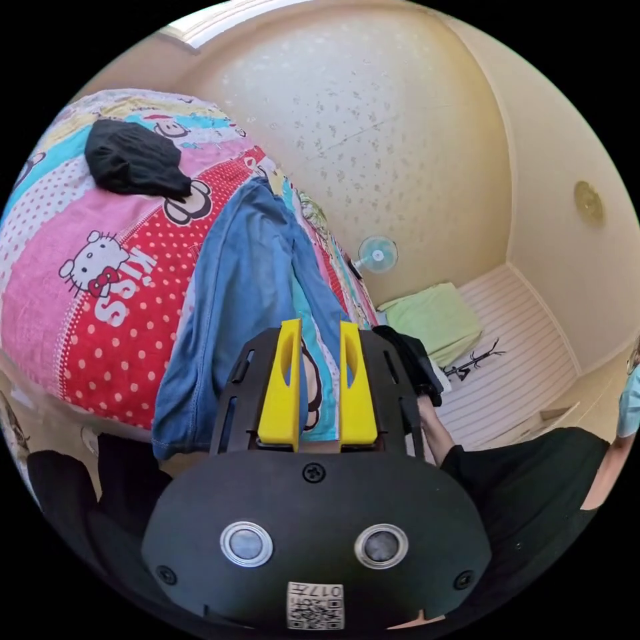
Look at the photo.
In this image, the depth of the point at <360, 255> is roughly 6.4 feet.
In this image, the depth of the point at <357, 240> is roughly 6.5 feet.
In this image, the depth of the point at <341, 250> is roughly 6.6 feet.
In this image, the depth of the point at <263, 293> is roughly 1.2 feet.
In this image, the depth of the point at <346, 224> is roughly 6.0 feet.
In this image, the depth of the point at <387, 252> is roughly 5.8 feet.
